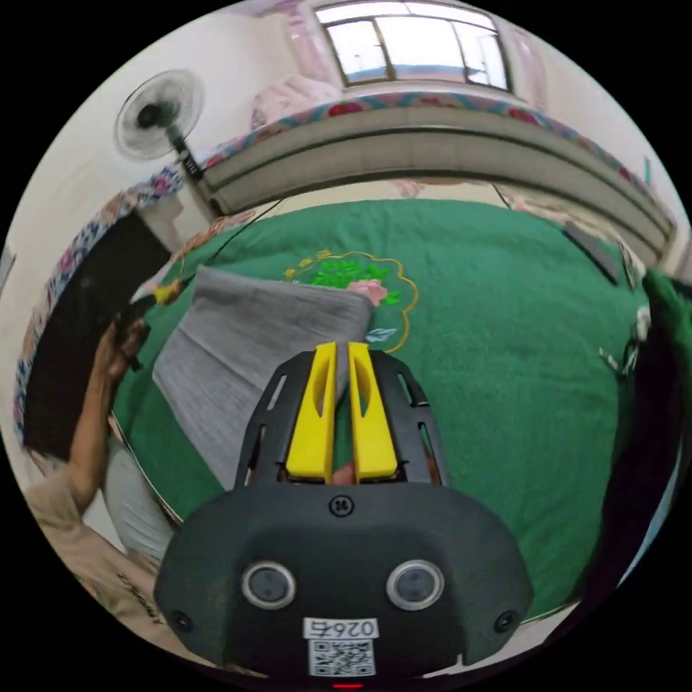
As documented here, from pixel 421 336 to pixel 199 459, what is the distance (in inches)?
15.34

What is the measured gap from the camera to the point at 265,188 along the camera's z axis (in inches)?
41.13

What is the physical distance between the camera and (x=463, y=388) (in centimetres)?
20.8

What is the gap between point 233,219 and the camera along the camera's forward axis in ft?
2.540

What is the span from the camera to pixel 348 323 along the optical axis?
265 millimetres

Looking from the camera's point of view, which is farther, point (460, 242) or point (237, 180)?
point (237, 180)

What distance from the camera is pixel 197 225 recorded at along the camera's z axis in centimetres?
114.1

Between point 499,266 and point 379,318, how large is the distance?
230mm

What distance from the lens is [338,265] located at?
1.220 ft

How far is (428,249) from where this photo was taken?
0.327m

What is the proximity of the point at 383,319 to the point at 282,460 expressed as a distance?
0.814 feet

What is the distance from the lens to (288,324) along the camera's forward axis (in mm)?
287

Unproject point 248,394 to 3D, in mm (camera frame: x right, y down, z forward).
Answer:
(-131, 64, 253)

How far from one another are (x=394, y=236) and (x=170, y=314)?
27.24 inches

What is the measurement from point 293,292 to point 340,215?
12.20 inches

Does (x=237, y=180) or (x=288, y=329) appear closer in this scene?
(x=288, y=329)

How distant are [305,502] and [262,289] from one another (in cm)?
31.0

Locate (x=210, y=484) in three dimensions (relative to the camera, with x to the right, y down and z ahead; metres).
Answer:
(-0.208, 0.210, 0.228)

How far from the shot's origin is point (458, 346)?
23.3 cm

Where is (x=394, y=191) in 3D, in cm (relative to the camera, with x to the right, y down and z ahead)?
(14.2, -46.1, 50.3)

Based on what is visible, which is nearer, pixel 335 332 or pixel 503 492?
pixel 503 492

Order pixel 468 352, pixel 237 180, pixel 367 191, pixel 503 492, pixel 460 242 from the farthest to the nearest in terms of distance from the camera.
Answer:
pixel 237 180 > pixel 367 191 > pixel 460 242 > pixel 468 352 > pixel 503 492

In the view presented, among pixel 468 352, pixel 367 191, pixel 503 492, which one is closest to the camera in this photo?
pixel 503 492
